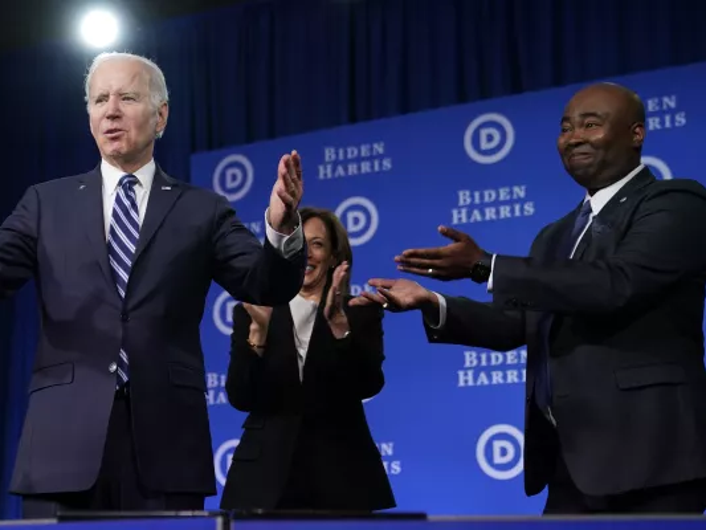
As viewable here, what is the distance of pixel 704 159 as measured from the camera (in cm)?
433

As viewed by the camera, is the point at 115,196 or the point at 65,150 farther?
the point at 65,150

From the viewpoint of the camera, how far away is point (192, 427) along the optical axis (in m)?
2.14

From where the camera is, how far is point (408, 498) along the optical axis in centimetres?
468

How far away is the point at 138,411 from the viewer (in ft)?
6.84

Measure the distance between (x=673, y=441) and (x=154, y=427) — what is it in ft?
3.14

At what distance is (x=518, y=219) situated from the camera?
4636 mm

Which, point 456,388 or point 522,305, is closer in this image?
point 522,305

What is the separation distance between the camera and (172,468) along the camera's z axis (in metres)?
2.07

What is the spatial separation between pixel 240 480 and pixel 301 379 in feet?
1.01

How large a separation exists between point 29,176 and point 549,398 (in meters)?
4.59

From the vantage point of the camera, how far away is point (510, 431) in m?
4.53

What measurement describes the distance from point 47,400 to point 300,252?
1.72ft

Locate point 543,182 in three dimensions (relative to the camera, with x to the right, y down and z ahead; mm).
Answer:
(736, -320, 4616)

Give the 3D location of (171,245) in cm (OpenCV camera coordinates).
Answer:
(-34, -4, 222)

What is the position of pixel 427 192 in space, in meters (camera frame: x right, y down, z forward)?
(0.30, -0.29, 4.86)

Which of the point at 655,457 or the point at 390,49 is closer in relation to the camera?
the point at 655,457

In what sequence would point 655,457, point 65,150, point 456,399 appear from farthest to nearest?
point 65,150 > point 456,399 > point 655,457

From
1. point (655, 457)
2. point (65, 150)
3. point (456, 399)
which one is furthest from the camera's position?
point (65, 150)

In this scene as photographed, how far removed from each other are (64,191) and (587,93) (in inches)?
44.5

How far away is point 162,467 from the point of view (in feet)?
6.76

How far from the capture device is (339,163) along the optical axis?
5071mm

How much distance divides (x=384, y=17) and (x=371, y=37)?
0.11 metres
